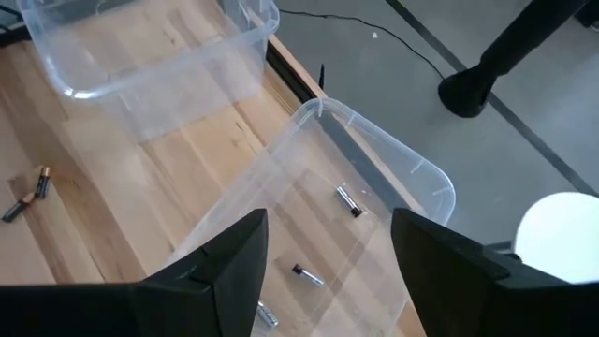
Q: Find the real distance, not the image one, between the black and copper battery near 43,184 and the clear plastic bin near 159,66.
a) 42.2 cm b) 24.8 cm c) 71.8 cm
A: b) 24.8 cm
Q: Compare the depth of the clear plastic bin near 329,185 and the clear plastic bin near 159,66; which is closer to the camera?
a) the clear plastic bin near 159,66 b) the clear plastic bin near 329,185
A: a) the clear plastic bin near 159,66
